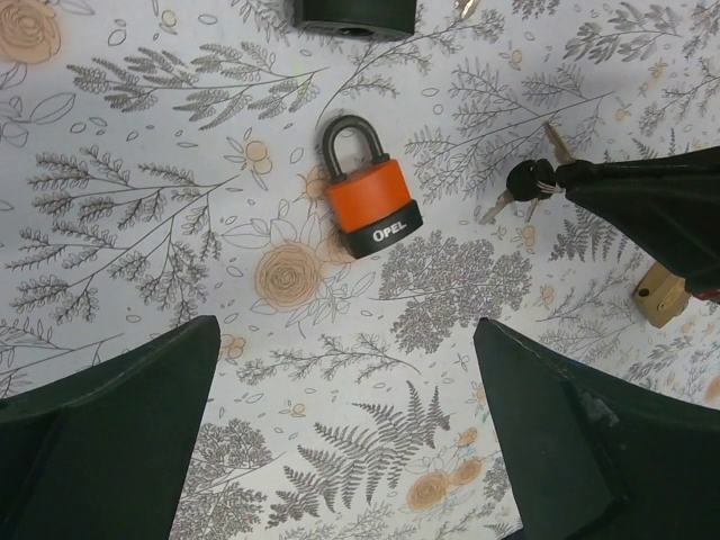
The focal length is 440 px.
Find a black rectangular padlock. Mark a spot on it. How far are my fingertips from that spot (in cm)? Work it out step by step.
Where the fingertips would meet: at (347, 327), depth ≈ 14.9 cm
Black rectangular padlock: at (378, 19), depth ≈ 20.0 cm
Ahead = object depth - fingertip depth = 20.0 - 14.9 = 5.1 cm
Right of the fingertips ≈ 1.4 cm
Down from the fingertips ≈ -13.4 cm
Straight-line distance = sqrt(ahead^2 + right^2 + down^2) = sqrt(5.1^2 + 1.4^2 + (-13.4)^2) = 14.4 cm
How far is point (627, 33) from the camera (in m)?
0.29
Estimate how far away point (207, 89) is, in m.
0.21
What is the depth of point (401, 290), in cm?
29.0
